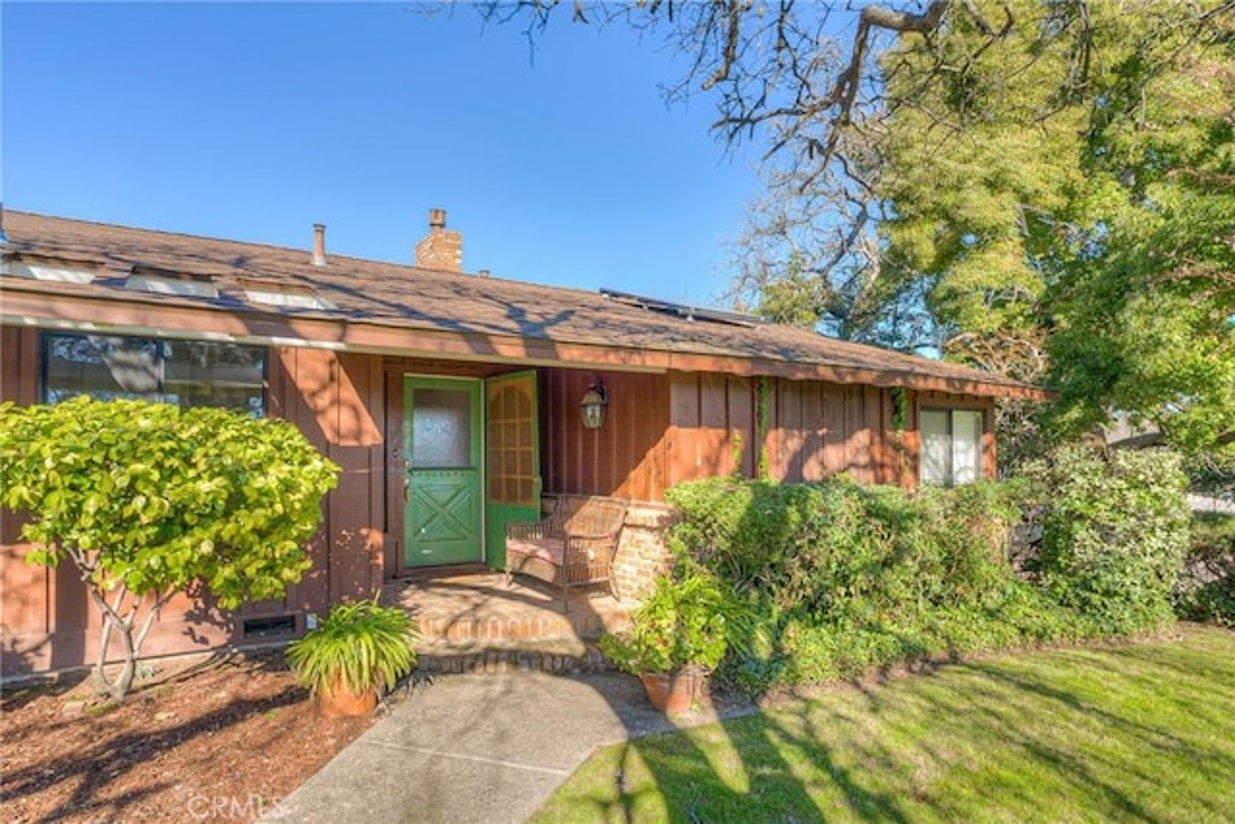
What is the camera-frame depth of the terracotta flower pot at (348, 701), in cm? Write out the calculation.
Opposite edges: (318, 701), (378, 701)
Real span across the view: about 37.1 cm
Span in the image = 378 - 318 = 60 px
Focal length: about 660 px
Distance = focal length * real span / span in the image = 660 * 37.1 / 60 = 408.1 cm
